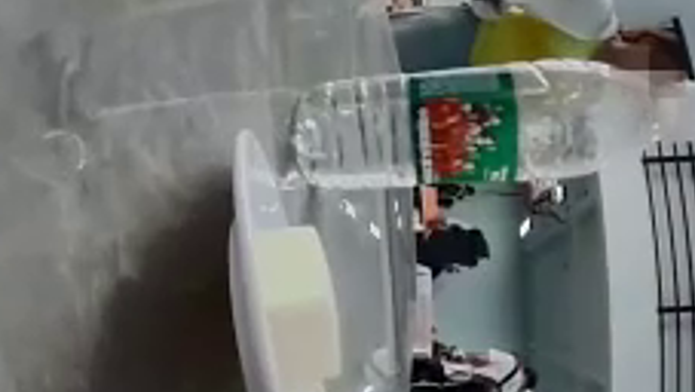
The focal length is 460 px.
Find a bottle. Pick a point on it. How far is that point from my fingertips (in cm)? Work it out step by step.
Where the fingertips would meet: pixel (314, 380), depth ≈ 11.0 cm
Bottle: pixel (528, 117), depth ≈ 22.8 cm
Forward = object depth - fingertip depth = 22.8 - 11.0 = 11.8 cm
Right of the fingertips ≈ 12.2 cm
Down from the fingertips ≈ -8.0 cm
Distance = √(forward² + right² + down²) = √(11.8² + 12.2² + (-8.0)²) = 18.8 cm
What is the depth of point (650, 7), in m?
3.924
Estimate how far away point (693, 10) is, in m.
3.815
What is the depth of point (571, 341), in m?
4.612
